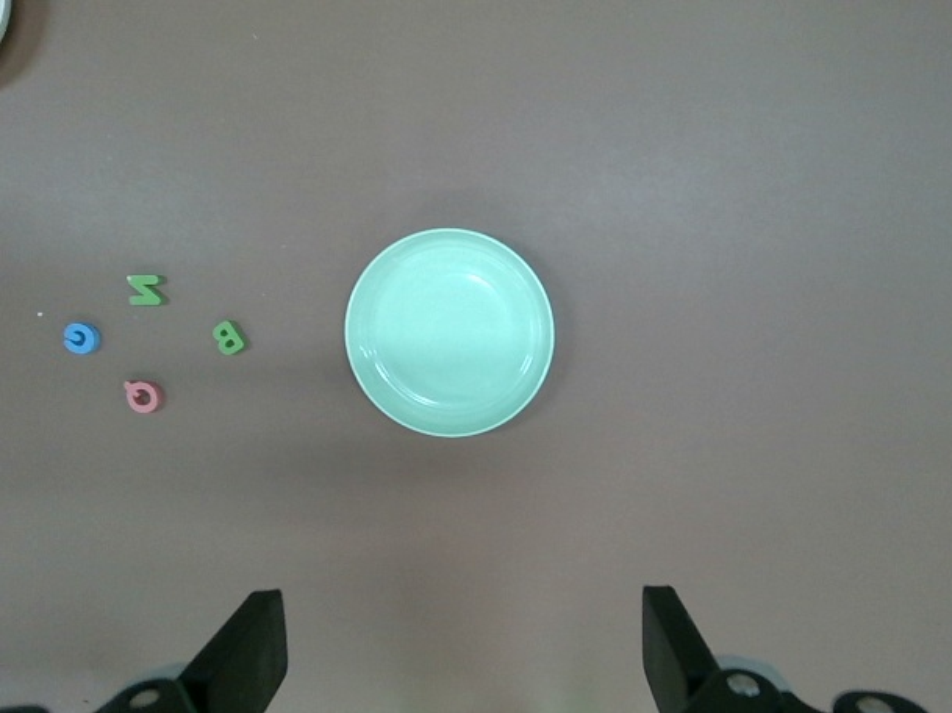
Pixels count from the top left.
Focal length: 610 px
To get the round light green plastic plate located at (449, 332) straight ahead of the gripper, up or down in its camera view?
Up
Work out how far left or right the round light green plastic plate located at (449, 332) is from the claw.
Left 3.8 cm
How far should the end effector advance along its axis to be level with the round light green plastic plate located at (449, 332)?
43.9 cm
